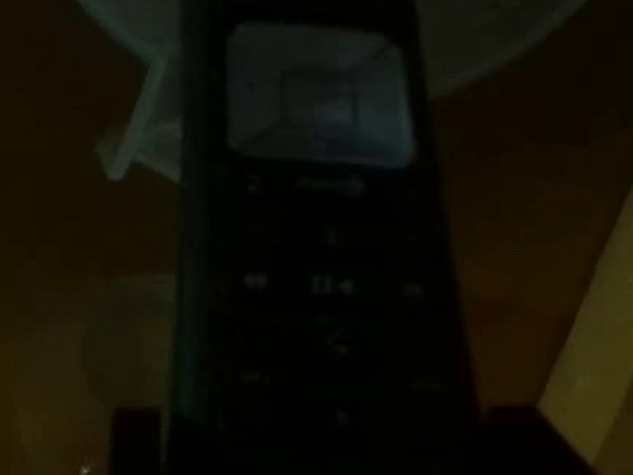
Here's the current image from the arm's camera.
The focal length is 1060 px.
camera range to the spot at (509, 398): 42.7 cm.
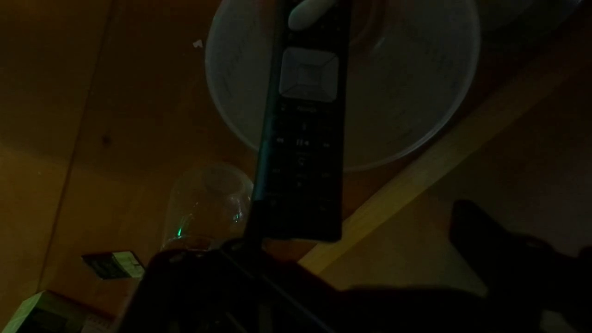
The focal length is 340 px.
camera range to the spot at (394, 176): 37.0 cm.
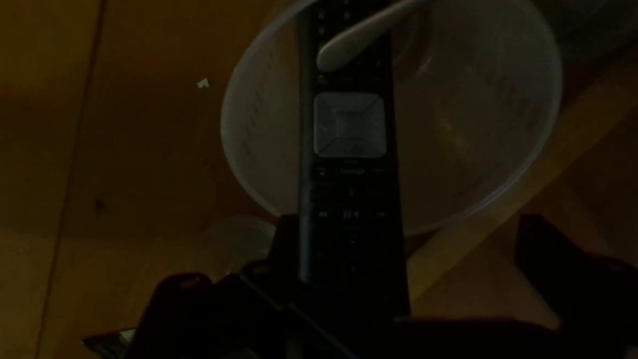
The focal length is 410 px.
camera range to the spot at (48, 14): 25.1 cm.
